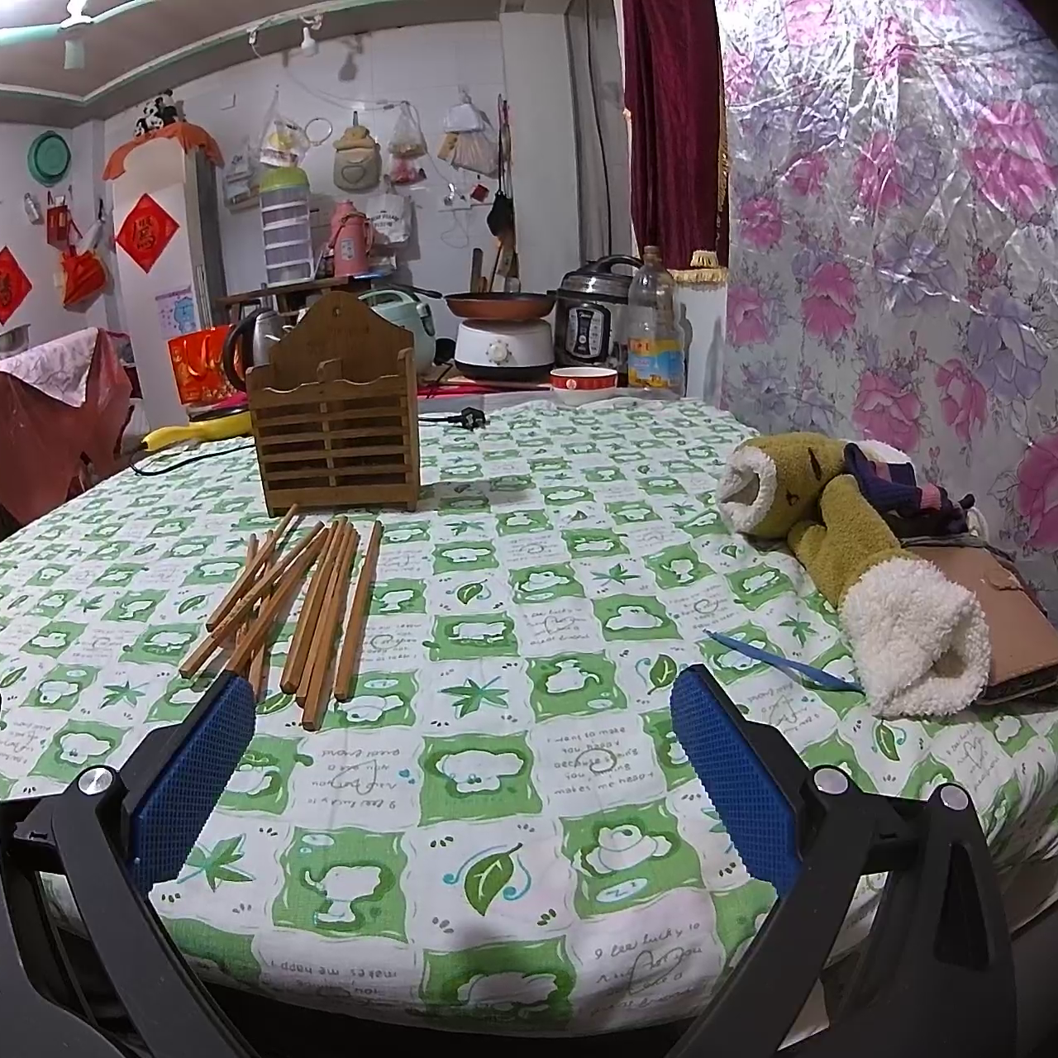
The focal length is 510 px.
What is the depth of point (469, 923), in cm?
12.0
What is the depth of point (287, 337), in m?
0.447
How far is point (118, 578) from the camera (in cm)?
33.9
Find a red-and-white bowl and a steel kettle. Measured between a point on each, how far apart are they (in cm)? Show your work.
Red-and-white bowl: at (580, 382), depth ≈ 82.3 cm
Steel kettle: at (250, 341), depth ≈ 116.0 cm
Difference across the image ≈ 78.1 cm
Depth difference = 116.0 - 82.3 = 33.7 cm
Straight-line distance = √(difference across the image² + depth difference²) = √(78.1² + 33.7²) = 85.1 cm
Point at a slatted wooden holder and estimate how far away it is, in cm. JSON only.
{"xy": [332, 404], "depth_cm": 41.5}
